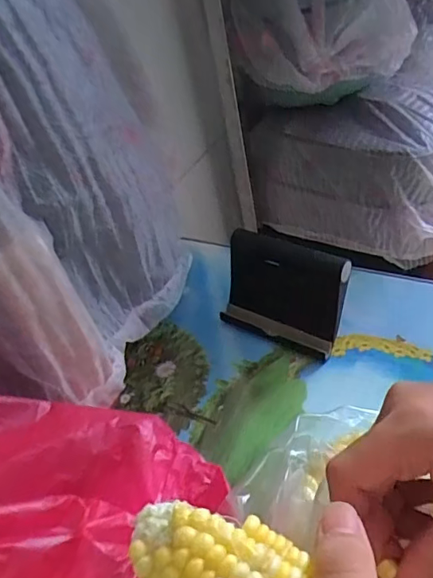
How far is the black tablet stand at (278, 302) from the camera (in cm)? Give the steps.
Edge pixels: (230, 276), (342, 311)
True size ~ 9.0 cm
Apparent size = sqrt((342 - 230)**2 + (311 - 276)**2) = 117 px
Focal length ~ 510 px
Distance = focal length * true size / apparent size = 510 * 9.0 / 117 = 39.2 cm
